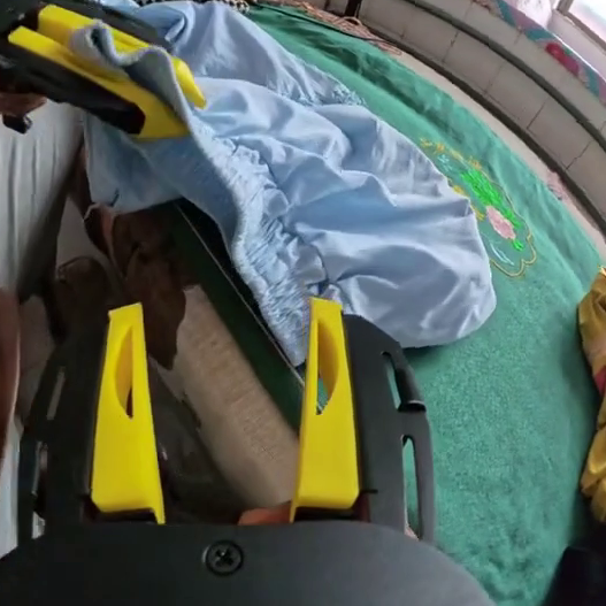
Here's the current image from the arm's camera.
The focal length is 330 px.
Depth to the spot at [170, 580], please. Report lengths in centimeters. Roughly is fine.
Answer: 4 centimeters
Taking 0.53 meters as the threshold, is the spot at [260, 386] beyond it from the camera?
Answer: no
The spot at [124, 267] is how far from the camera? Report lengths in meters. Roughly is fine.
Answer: 0.37 meters
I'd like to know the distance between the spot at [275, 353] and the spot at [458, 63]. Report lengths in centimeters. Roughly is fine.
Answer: 183 centimeters
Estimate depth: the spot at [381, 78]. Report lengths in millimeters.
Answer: 777 millimeters
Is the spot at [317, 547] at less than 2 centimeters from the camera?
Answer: no
